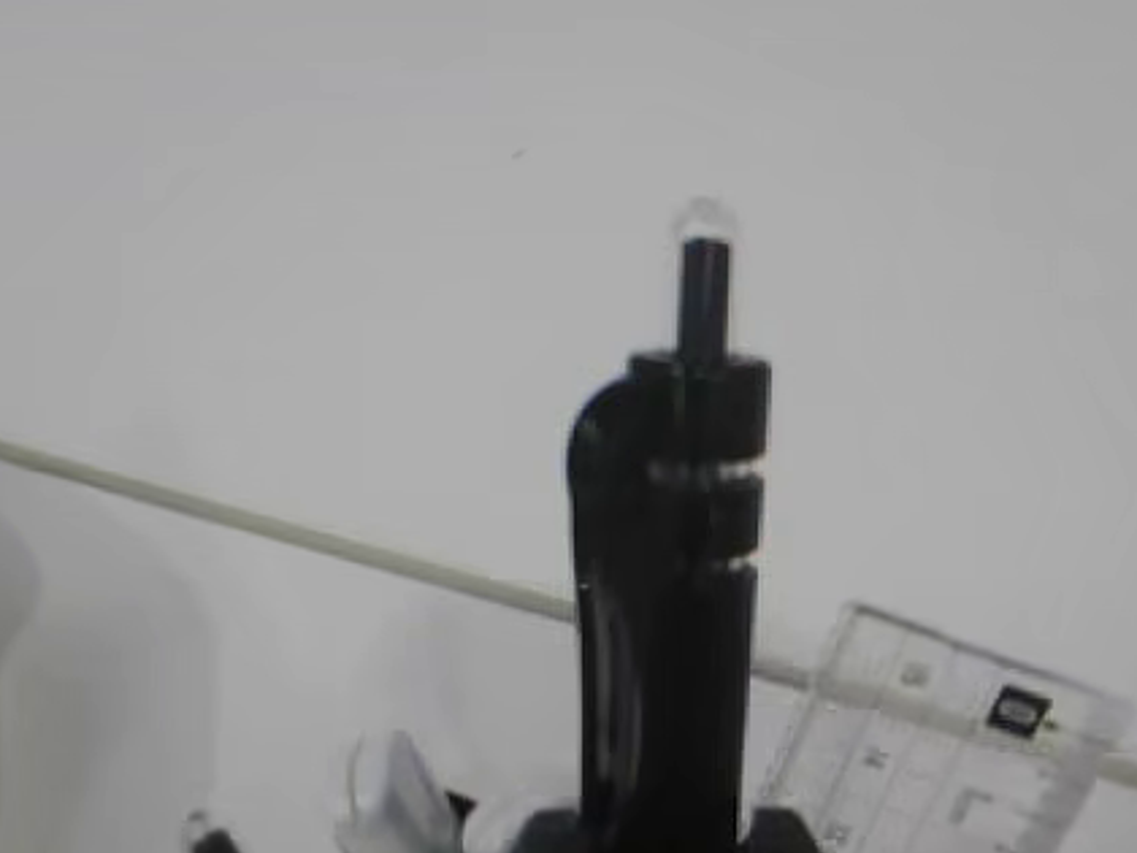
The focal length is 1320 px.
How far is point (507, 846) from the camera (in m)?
0.14
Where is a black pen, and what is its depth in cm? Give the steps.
Location: (667, 570)
Opposite edges: (579, 743), (741, 754)
Apparent size = sqrt((741 - 579)^2 + (754 - 743)^2) = 162 px
Actual size: about 1.4 cm
Distance = focal length * actual size / apparent size = 1320 * 1.4 / 162 = 11.4 cm
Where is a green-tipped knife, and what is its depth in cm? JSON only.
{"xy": [407, 843], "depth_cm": 14.5}
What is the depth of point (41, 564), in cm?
31.7
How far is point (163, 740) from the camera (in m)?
0.28
